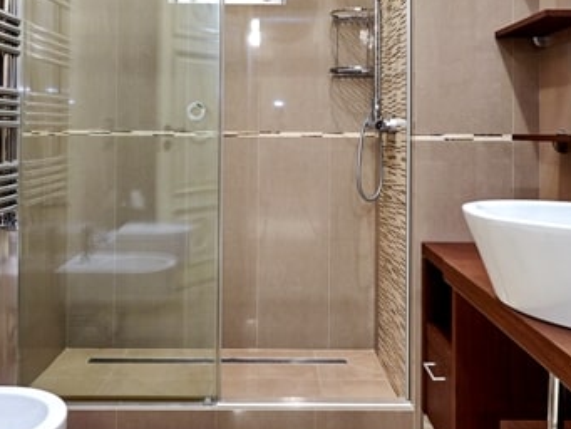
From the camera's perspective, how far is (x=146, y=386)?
2.62 meters

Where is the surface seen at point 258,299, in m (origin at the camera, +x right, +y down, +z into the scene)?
(-0.13, 0.42, 3.46)

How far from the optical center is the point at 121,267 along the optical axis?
8.47 feet

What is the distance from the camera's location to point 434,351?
230 cm

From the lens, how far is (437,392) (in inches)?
89.0

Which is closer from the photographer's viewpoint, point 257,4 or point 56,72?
point 56,72

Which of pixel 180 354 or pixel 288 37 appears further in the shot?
pixel 288 37

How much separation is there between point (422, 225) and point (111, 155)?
121 centimetres

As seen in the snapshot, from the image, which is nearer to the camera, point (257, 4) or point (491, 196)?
point (491, 196)

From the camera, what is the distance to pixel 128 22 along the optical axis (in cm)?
245

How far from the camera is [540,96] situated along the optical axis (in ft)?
7.89

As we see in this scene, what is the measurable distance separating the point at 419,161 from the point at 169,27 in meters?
1.07

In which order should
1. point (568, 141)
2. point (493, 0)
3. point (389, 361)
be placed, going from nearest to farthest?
1. point (568, 141)
2. point (493, 0)
3. point (389, 361)

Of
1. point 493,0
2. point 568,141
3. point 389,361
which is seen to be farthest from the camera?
point 389,361

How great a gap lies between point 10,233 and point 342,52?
1.75m

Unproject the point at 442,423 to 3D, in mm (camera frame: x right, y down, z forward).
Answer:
(512, 662, 2183)

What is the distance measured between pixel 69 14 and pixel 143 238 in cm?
90

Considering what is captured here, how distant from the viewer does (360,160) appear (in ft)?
10.8

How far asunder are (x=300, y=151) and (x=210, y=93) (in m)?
0.97

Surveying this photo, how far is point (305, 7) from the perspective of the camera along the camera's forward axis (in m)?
3.28

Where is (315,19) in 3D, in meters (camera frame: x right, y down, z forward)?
(0.16, -1.01, 3.28)

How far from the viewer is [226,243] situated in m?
3.45

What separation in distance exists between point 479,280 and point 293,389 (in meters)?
1.42
